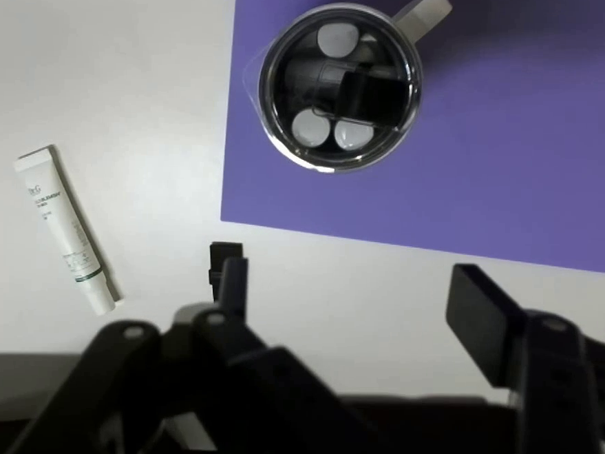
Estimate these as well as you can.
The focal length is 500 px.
range to the lid near 321,93 (millimeters)	272
the spot at 555,168 depth (from camera) (millimeters)	374
depth reading for the spot at 351,34 (millimeters)	260
the spot at 25,74 depth (from camera) (millimeters)	365
the spot at 241,184 z-depth (millimeters)	386
the spot at 493,264 distance from viewpoint (millimeters)	403
the spot at 13,167 camera depth (millimeters)	391
the spot at 110,221 z-depth (millimeters)	404
